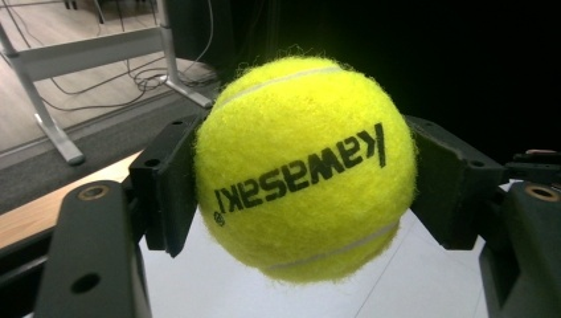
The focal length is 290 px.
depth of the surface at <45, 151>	1.392 m
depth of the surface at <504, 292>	0.062 m
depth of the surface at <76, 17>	2.911 m
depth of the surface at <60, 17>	2.861 m
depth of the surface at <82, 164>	1.347 m
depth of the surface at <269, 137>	0.058 m
